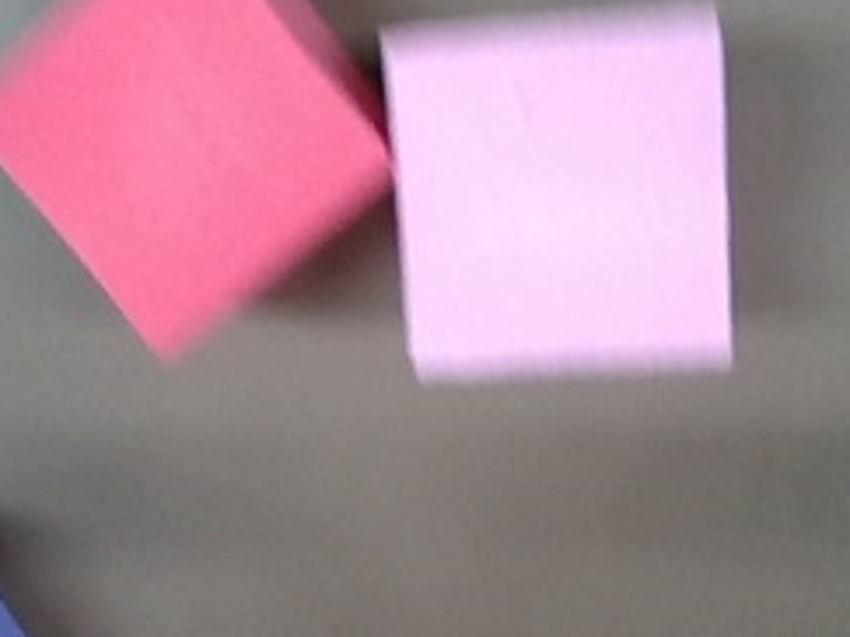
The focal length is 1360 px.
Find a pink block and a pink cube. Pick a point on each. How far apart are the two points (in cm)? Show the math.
Pink block: pixel (180, 117), depth ≈ 25.3 cm
Pink cube: pixel (561, 138), depth ≈ 24.8 cm
Gap across the image ≈ 7.1 cm
Depth gap = 25.3 − 24.8 = 0.5 cm
Total distance = √(gap across the image² + depth gap²) = √(7.1² + 0.5²) = 7.1 cm
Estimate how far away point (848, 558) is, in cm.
31.7
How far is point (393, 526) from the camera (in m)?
0.327
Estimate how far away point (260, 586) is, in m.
0.334
